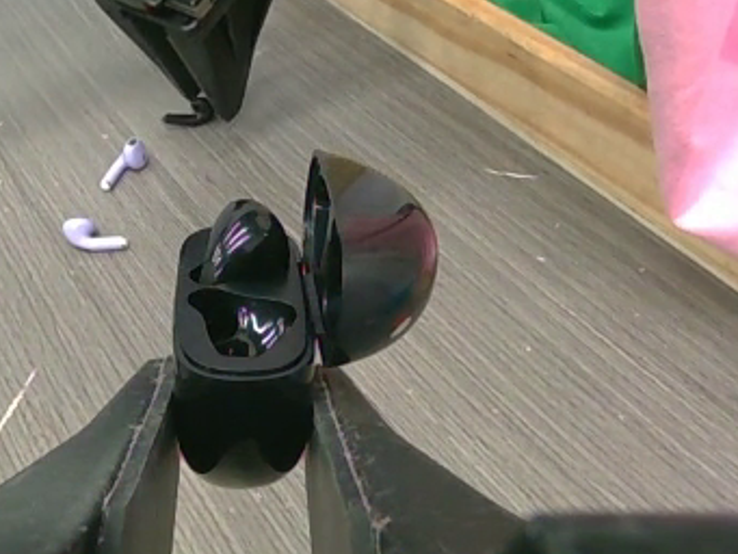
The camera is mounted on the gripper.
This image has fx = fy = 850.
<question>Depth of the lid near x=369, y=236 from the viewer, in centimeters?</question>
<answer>Somewhere near 11.7 centimeters.</answer>
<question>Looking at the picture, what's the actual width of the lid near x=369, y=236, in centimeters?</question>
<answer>Roughly 1.9 centimeters.</answer>
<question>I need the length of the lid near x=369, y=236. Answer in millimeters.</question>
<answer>I'd say 27 millimeters.</answer>
